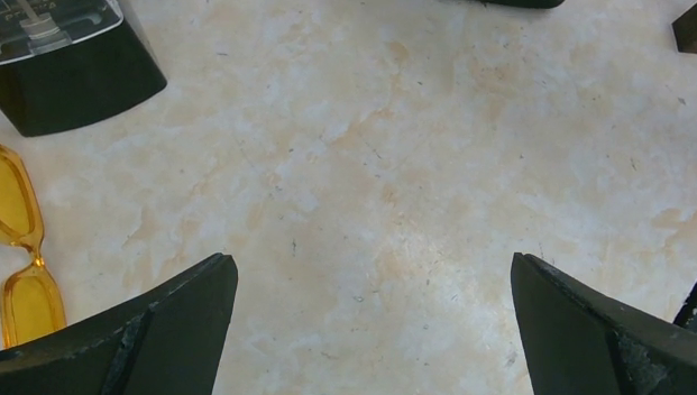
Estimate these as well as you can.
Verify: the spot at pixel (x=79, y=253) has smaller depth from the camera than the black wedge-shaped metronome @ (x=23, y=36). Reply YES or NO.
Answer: NO
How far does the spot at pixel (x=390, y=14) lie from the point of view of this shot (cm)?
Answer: The spot at pixel (x=390, y=14) sits about 37.1 cm away.
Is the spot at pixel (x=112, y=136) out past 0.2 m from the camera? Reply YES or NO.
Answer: YES
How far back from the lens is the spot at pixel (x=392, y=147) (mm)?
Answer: Around 339 mm.
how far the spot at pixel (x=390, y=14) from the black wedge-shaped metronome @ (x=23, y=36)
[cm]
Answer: They're about 23.7 cm apart.
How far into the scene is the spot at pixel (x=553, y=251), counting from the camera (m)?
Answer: It's 0.332 m away.
